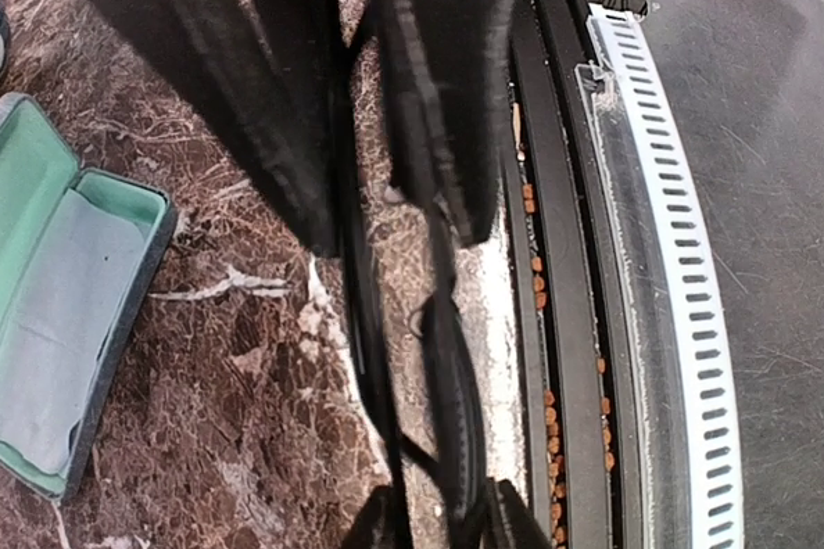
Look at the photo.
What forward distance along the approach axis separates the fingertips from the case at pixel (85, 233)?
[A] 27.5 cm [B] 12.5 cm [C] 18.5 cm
[B] 12.5 cm
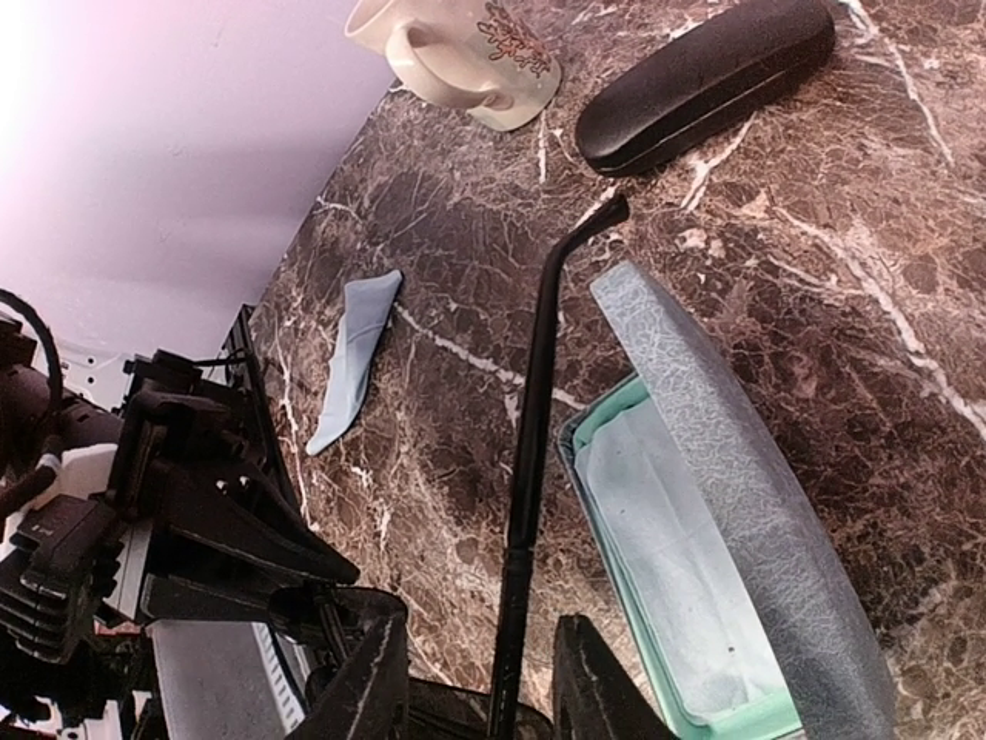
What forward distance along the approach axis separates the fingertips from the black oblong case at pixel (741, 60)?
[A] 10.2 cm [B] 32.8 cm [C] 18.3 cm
[C] 18.3 cm
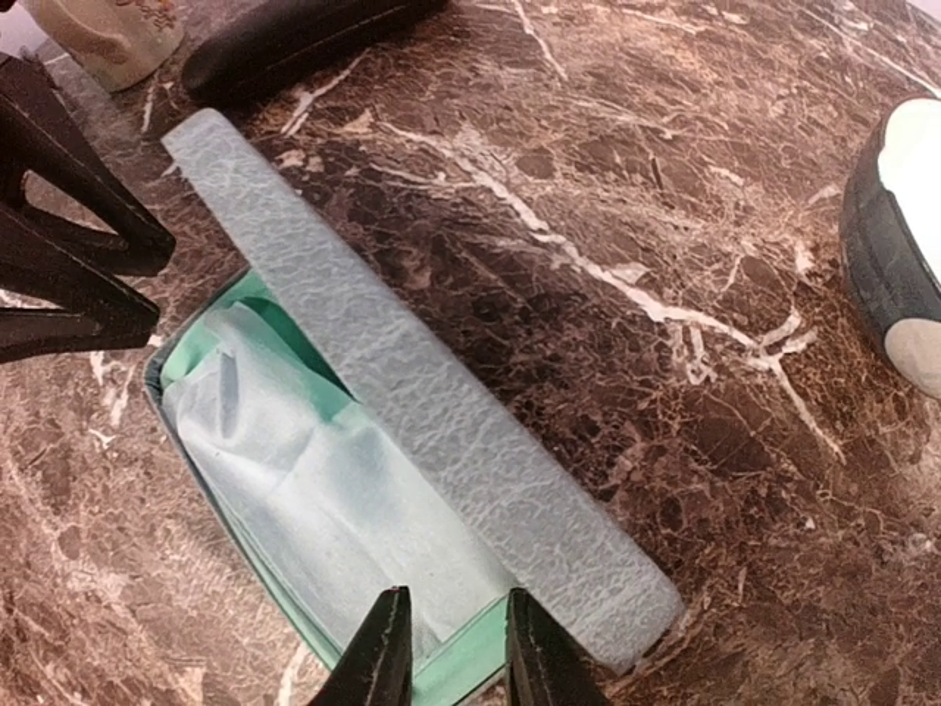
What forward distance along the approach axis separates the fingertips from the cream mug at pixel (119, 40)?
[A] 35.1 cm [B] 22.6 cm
[B] 22.6 cm
